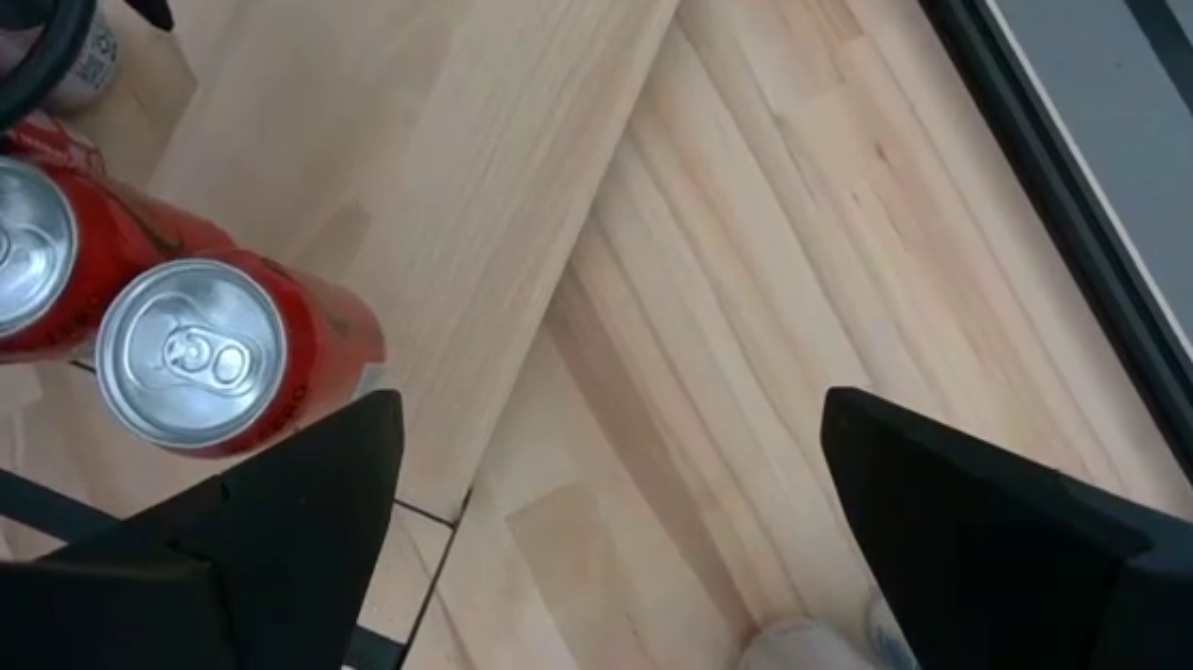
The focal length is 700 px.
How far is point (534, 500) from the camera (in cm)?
36.2
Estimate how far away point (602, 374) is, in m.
0.369
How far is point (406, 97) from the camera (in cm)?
33.5
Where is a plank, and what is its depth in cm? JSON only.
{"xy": [402, 126], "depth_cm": 33.4}
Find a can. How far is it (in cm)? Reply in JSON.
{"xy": [18, 240], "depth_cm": 20.0}
